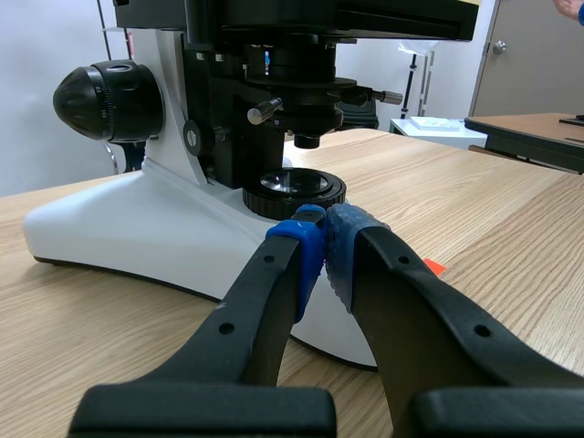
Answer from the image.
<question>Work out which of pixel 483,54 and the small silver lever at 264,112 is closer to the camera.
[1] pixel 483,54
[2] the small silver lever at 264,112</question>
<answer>[2] the small silver lever at 264,112</answer>
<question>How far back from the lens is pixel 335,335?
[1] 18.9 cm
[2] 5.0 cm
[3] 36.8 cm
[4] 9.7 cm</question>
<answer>[1] 18.9 cm</answer>
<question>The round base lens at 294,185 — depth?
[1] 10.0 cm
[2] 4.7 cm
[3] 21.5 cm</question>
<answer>[3] 21.5 cm</answer>
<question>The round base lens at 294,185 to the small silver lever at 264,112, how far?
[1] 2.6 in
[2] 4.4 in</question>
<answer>[1] 2.6 in</answer>
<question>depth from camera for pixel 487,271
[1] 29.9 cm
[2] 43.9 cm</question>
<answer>[1] 29.9 cm</answer>
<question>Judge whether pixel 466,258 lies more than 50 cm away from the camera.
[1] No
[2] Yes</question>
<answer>[1] No</answer>
